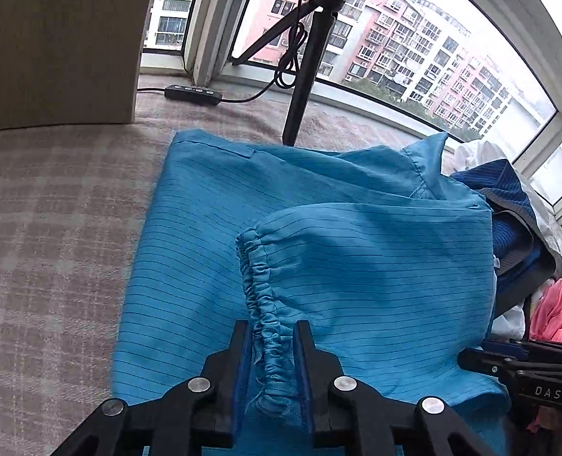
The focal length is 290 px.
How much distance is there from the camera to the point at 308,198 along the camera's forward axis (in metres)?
0.233

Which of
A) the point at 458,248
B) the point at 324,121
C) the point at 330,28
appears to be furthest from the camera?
the point at 324,121

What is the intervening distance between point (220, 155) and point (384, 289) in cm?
15.9

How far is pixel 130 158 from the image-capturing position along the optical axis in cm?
22.1

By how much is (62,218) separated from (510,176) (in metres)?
0.501

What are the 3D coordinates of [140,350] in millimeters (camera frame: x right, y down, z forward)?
(-70, 60, 122)

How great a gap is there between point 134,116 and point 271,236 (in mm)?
225

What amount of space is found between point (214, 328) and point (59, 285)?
0.103 meters

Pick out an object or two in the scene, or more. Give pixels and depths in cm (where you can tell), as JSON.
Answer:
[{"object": "light blue striped jacket", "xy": [325, 264], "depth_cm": 15.3}, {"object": "plaid-covered bench", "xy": [22, 241]}]

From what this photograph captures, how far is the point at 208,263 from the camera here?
16.8 centimetres

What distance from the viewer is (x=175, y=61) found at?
0.331m

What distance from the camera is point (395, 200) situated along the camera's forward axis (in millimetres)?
233

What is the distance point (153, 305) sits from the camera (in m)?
0.139

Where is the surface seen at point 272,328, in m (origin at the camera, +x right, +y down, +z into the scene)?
(-0.004, 0.043, 0.117)

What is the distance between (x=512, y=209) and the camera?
261 mm

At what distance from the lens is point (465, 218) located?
0.207 m

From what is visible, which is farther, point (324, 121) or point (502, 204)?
point (324, 121)

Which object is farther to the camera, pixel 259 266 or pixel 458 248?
pixel 458 248
